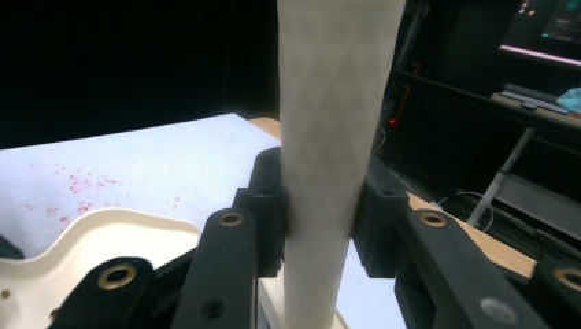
What's the z-distance of pixel 328,237 from the camera? Answer: 8.6 cm.
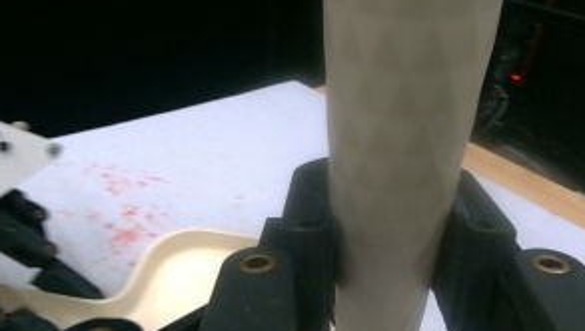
What's the z-distance of pixel 410,132 from the camera? Answer: 6.5 cm.
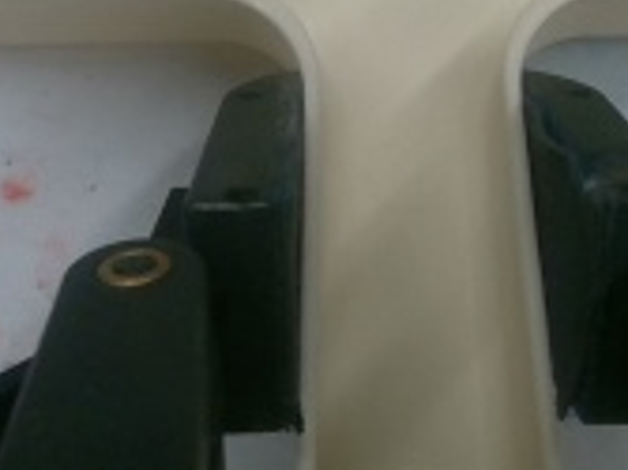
What's the z-distance of pixel 58,54 from the camera? Answer: 12.4 cm.
